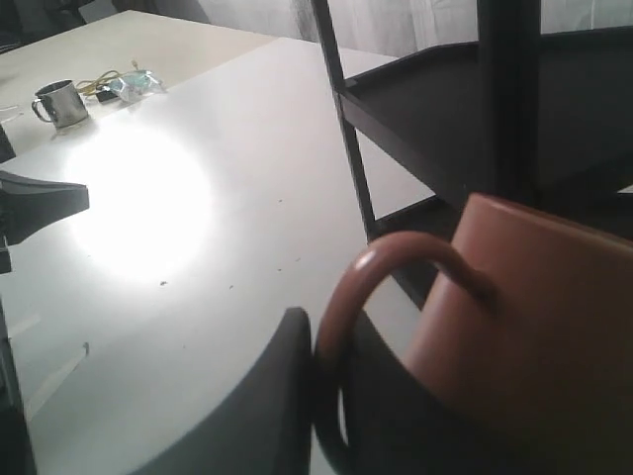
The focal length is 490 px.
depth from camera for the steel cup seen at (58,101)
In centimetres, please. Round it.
113 centimetres
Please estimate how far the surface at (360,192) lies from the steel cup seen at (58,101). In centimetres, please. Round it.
93 centimetres
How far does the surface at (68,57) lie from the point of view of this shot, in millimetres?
1889 millimetres
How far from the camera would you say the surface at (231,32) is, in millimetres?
1609 millimetres
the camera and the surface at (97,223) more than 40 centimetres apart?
yes
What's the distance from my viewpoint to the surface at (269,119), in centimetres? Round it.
91 centimetres
